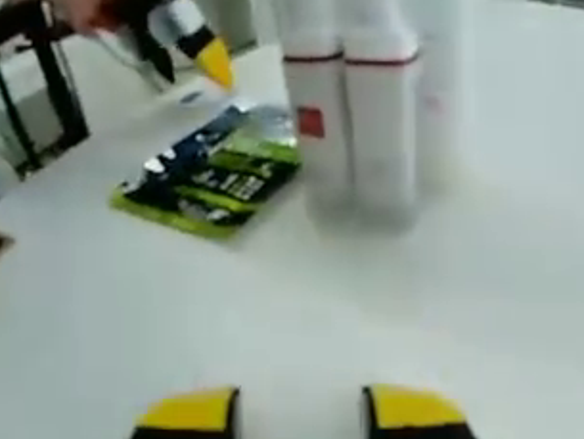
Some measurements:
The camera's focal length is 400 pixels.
<question>How much deeper does pixel x=293, y=213 sit in the image than pixel x=175, y=370 in inches?</question>
<answer>about 2.7 inches</answer>
<question>Which lies at a shorter distance from the camera: pixel x=504, y=167 or pixel x=544, y=98?</question>
<answer>pixel x=504, y=167</answer>
<question>How far away does pixel x=85, y=75 sit from the point where this was shot in inches?</question>
<answer>about 64.8 inches</answer>
<question>If you stretched a string from pixel x=504, y=167 straight to pixel x=175, y=370, how long would it be in inches?</question>
<answer>about 8.1 inches</answer>
<question>Can you see whether pixel x=125, y=144 or pixel x=558, y=426 is farther from the camera?</question>
<answer>pixel x=125, y=144</answer>
<question>For the log: distance between pixel x=558, y=426 and pixel x=544, y=98 in inches?</question>
<answer>about 11.3 inches</answer>
<question>What distance is there between pixel x=293, y=213 and pixel x=125, y=144 in inches?</question>
<answer>about 8.2 inches</answer>
